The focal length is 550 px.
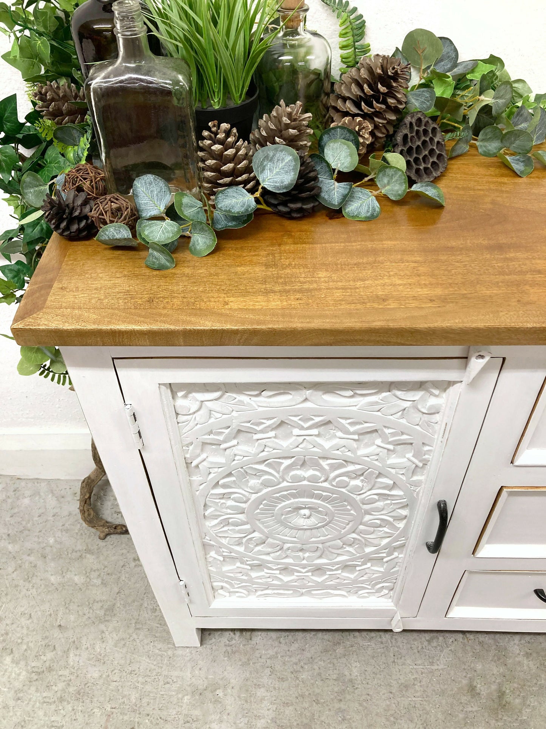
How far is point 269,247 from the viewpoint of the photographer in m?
0.61

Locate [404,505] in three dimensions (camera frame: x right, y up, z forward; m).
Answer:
(0.19, -0.20, 0.78)

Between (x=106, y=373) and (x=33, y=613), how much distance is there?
31.4 inches

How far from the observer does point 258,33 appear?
62 centimetres

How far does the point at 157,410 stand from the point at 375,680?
2.40ft

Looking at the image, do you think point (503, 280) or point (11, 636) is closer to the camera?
point (503, 280)

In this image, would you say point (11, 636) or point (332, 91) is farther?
point (11, 636)

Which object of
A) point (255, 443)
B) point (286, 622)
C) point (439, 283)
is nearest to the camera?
point (439, 283)

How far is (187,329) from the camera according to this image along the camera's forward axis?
1.73 feet

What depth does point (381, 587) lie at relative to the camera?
0.94 meters

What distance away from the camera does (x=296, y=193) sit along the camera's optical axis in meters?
0.62

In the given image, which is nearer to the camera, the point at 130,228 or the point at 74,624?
the point at 130,228

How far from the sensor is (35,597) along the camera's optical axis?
117 cm

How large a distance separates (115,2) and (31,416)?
0.96 meters

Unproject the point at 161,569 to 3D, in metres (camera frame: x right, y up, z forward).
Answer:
(-0.18, -0.32, 0.87)

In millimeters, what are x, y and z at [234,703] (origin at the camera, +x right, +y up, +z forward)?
(-70, -617, 1010)

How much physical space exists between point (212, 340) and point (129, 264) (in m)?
0.14

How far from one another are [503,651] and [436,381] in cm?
73

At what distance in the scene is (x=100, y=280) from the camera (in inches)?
22.7

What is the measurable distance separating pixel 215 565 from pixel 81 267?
530 millimetres

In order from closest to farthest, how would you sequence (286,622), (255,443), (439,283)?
1. (439,283)
2. (255,443)
3. (286,622)

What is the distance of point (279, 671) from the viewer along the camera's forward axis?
105 cm

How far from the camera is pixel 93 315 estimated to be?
54 centimetres
